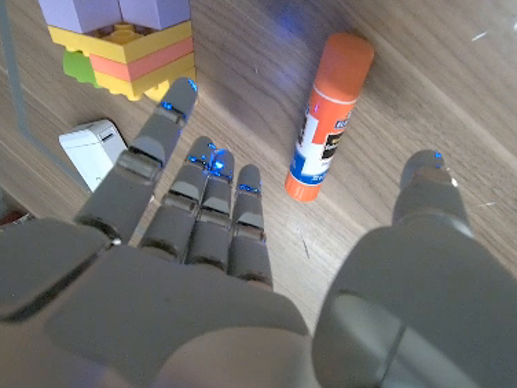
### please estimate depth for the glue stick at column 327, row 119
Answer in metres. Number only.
0.181

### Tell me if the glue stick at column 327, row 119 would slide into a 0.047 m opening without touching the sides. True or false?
true

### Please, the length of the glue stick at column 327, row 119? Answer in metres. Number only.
0.104

